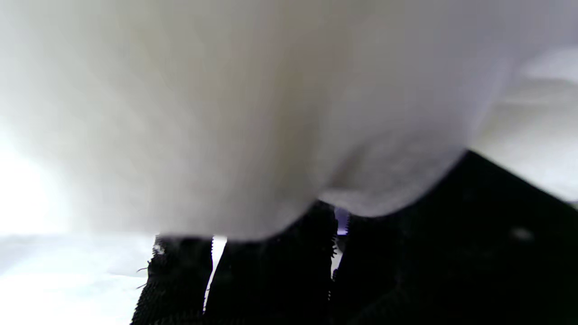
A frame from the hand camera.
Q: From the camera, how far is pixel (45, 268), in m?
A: 0.487
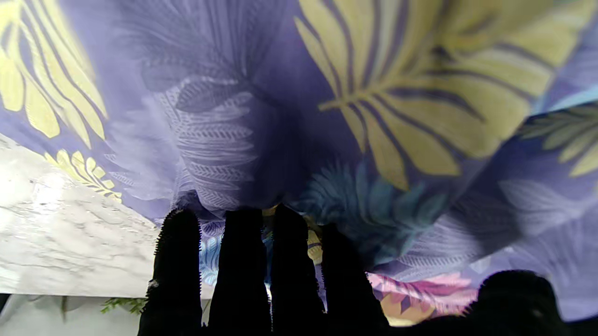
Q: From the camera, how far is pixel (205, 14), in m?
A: 0.065
